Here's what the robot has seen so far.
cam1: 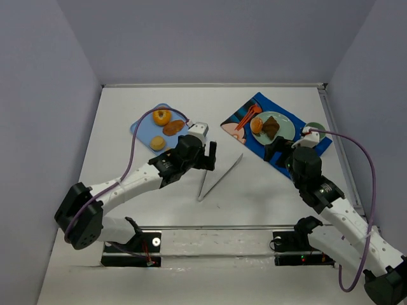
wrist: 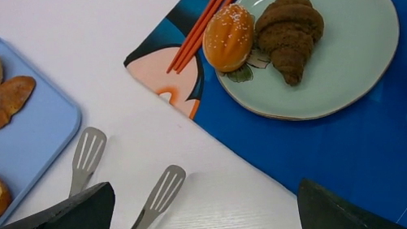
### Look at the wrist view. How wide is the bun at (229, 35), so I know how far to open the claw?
0.069 meters

